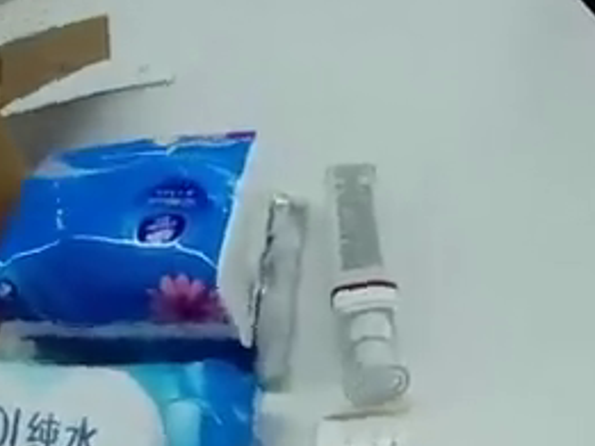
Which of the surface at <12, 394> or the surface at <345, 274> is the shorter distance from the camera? surface at <12, 394>
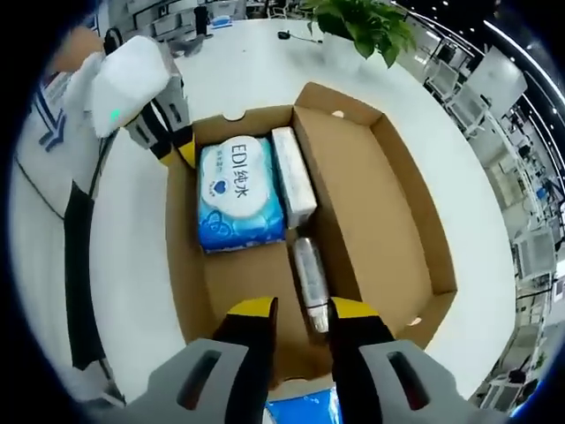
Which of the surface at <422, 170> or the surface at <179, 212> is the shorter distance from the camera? surface at <179, 212>
